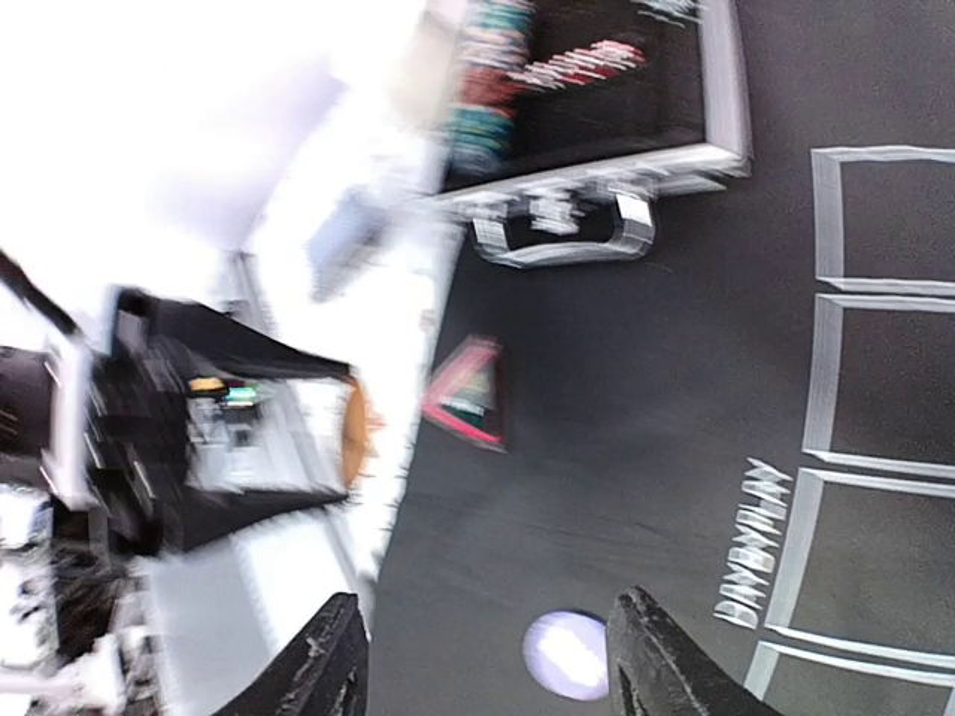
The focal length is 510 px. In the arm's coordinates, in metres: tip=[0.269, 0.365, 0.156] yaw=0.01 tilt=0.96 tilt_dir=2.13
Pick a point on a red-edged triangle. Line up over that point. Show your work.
Red-edged triangle: pixel (463, 396)
Spot straight below the gripper: (684, 552)
Error right in the picture ≈ -0.126 m
Error up in the picture ≈ 0.095 m
Picture right, in the arm's axes = (cos(yaw), sin(yaw)) = (cos(0.01), sin(0.01)) = (1.000, 0.010)
Picture up, in the arm's axes = (-sin(yaw), cos(yaw)) = (-0.010, 1.000)
Move = error right × picture right + error up × picture up = -0.126 × (1.000, 0.010) + 0.095 × (-0.010, 1.000) = (-0.127, 0.094) m
Goal = tip + move = (0.269, 0.365) + (-0.127, 0.094) = (0.142, 0.459) m
Distance to move = √((-0.127)² + 0.094²) = 0.158 m
Lined up already (within 0.02 m)? 0.158 ≥ 0.02, so no
